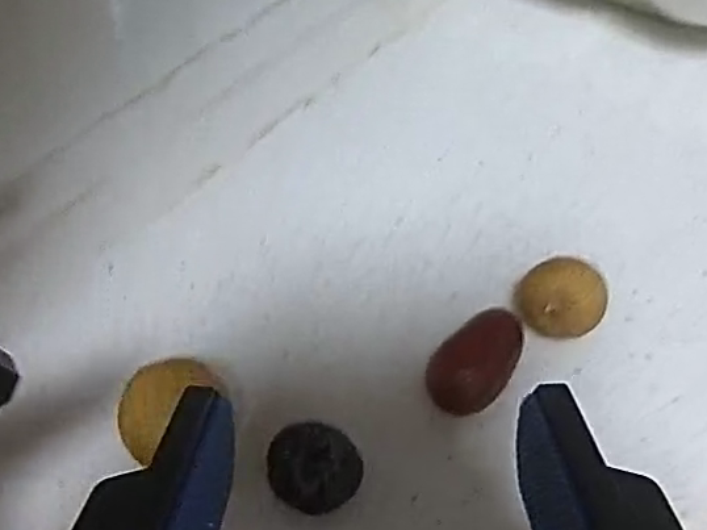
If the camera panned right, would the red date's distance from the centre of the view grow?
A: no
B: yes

A

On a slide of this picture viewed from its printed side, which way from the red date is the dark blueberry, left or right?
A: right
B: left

B

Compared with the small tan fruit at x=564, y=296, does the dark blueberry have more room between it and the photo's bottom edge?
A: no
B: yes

A

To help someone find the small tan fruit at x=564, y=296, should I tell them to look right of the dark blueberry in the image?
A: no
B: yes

B

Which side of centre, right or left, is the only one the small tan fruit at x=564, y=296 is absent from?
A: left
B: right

A

